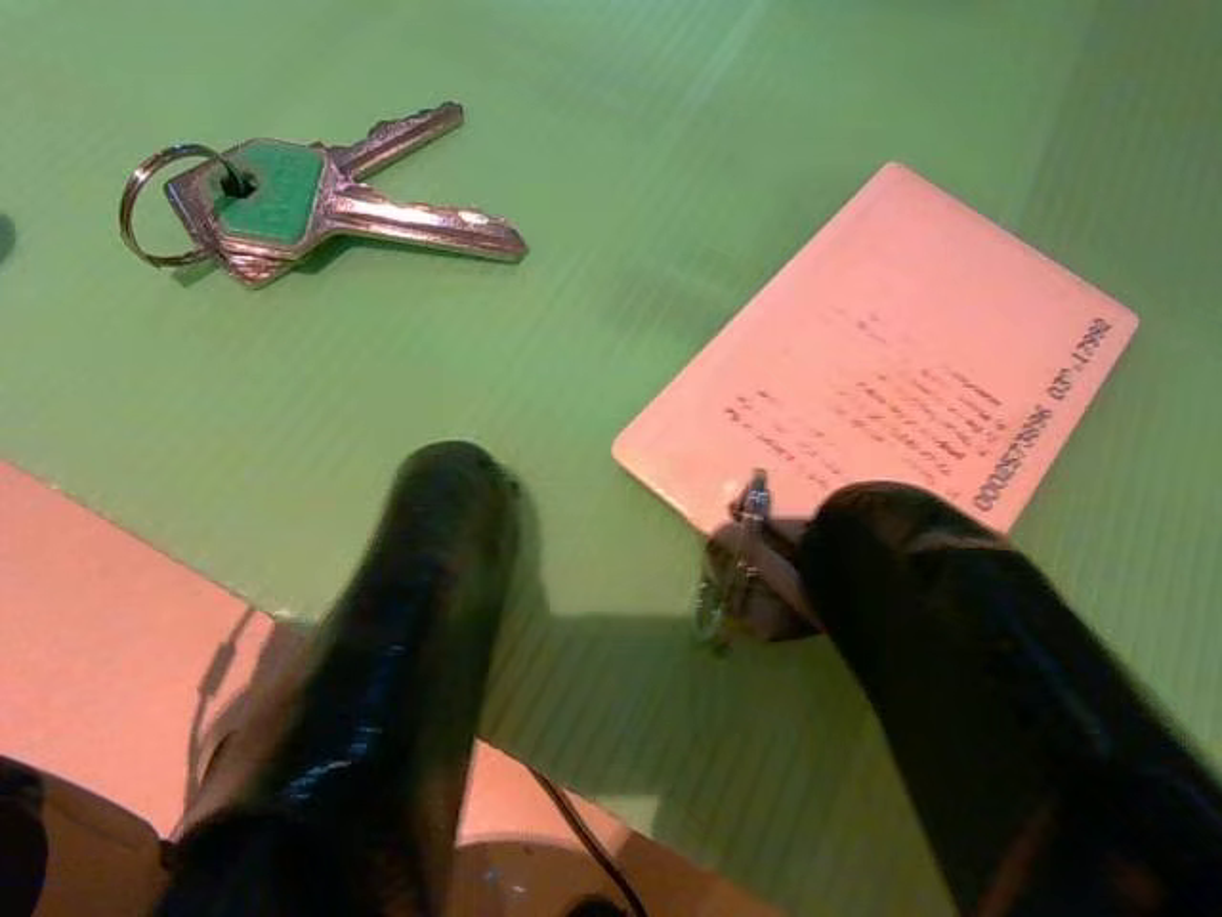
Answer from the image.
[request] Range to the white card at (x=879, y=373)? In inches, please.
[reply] 4.9 inches.
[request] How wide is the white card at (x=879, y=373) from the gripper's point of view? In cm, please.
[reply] 5.3 centimeters.
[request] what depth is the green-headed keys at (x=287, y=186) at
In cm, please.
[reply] 13.0 centimeters.
